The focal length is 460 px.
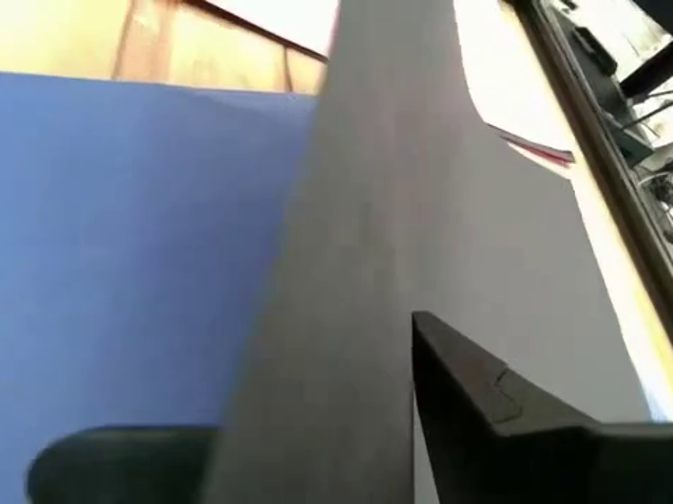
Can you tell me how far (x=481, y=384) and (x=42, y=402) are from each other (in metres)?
0.102

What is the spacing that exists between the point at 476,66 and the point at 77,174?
0.286 metres

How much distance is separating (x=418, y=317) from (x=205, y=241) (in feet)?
0.275

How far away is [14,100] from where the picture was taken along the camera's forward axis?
0.144 meters

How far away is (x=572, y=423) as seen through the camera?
54mm

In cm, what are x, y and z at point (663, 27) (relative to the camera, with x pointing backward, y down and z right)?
(-90.0, -47.6, 69.2)

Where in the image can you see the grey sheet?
[401, 238]

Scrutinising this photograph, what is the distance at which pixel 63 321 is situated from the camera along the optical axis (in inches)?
4.78

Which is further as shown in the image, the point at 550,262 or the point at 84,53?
the point at 550,262

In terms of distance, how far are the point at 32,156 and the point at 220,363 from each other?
0.268 ft

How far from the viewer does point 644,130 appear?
968 millimetres

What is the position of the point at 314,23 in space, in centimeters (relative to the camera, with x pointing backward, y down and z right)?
(-24.9, -12.5, -1.1)

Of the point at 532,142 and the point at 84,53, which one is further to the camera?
the point at 532,142

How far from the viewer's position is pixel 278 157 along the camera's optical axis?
0.187 m

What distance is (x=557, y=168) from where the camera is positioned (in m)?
0.319

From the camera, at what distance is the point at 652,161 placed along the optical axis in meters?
2.840

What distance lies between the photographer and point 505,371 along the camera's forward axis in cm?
7.0

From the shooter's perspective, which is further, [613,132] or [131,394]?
[613,132]
